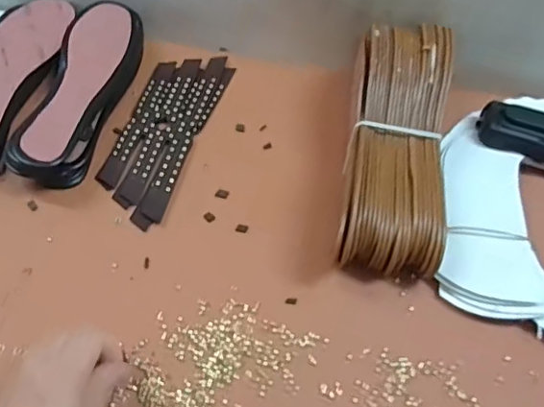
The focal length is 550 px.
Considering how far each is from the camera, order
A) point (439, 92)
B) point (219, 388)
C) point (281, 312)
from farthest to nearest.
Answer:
point (439, 92)
point (281, 312)
point (219, 388)

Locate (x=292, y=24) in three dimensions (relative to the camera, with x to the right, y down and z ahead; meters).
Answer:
(0.019, -0.191, 0.582)

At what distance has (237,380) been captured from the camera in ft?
1.344

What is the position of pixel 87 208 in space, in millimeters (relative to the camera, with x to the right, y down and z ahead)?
(-167, 5, 472)

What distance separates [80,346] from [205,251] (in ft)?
0.502

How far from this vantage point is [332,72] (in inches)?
24.04

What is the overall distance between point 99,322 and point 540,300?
0.338 m

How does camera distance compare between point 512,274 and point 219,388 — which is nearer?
point 219,388

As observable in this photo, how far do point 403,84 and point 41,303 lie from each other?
0.361 metres

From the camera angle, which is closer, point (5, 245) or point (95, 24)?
point (5, 245)

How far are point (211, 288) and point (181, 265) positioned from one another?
0.106ft

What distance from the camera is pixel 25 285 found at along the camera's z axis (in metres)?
0.423

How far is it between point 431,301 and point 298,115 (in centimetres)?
21.8

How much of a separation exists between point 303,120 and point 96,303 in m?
0.278

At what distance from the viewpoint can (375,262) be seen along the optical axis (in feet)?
1.477

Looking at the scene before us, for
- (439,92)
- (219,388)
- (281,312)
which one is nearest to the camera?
(219,388)

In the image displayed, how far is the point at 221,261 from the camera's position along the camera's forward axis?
46.4cm

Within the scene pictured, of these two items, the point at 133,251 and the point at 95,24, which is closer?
the point at 133,251

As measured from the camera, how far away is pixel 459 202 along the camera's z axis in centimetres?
51.5

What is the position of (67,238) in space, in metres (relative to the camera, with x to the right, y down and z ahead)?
(-0.177, 0.031, 0.450)

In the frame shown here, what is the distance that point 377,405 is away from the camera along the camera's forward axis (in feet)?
1.367

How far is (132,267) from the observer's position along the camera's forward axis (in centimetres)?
44.6

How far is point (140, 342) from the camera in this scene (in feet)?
1.346
